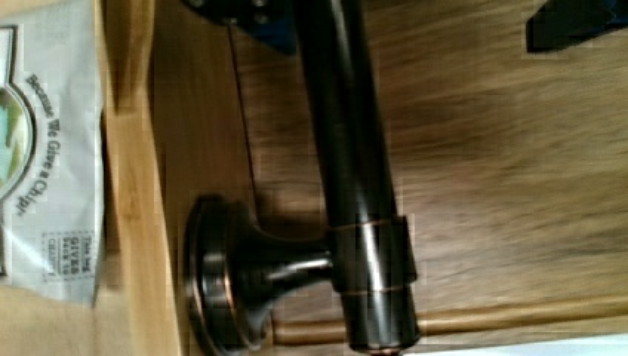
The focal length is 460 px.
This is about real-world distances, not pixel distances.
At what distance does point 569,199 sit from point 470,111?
0.055m

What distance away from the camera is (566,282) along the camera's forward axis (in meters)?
0.193

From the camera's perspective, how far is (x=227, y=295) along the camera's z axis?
12.9 cm

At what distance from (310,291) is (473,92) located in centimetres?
11.4

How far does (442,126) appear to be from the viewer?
203 mm

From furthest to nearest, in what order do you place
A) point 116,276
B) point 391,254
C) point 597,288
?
point 116,276
point 597,288
point 391,254

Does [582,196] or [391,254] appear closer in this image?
[391,254]

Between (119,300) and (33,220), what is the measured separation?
0.052 m

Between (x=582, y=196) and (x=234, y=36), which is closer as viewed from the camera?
(x=582, y=196)

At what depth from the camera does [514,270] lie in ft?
0.641

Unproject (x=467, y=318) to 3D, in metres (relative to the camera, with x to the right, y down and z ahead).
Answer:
(0.062, 0.062, 0.196)

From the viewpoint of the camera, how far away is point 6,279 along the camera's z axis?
0.209 metres

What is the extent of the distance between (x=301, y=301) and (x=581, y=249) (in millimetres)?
122

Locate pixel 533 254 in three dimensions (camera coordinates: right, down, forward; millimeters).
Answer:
(90, 35, 195)

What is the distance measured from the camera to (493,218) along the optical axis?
0.648 feet

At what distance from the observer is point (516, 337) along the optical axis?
7.58 inches

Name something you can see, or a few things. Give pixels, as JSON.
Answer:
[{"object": "handle", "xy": [348, 171]}]

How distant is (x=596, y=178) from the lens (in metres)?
0.194
